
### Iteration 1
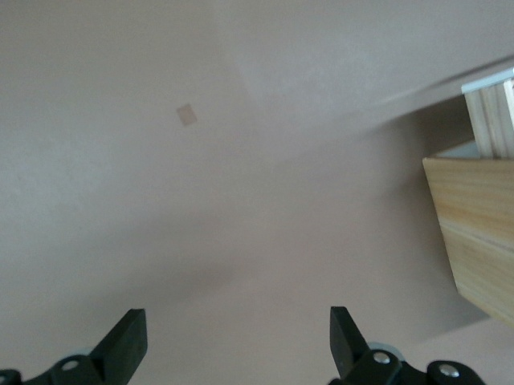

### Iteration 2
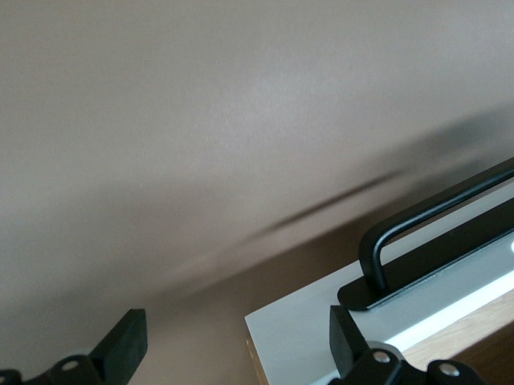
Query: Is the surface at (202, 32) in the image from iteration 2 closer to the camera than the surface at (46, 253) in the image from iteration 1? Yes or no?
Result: yes
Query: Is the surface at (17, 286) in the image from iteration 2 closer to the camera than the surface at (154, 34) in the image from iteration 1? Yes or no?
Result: yes
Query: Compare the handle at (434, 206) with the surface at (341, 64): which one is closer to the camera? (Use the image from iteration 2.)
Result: the handle at (434, 206)
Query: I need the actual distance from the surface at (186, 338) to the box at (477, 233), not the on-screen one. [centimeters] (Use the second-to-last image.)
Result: approx. 49.1 cm
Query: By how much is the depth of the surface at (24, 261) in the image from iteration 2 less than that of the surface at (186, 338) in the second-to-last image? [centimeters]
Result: 28.0 cm
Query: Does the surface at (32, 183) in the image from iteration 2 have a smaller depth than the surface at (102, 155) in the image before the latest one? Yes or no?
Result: yes
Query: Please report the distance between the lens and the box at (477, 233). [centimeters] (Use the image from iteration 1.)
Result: approx. 43.5 cm
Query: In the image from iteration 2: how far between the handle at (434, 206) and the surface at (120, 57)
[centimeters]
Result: approx. 26.9 cm
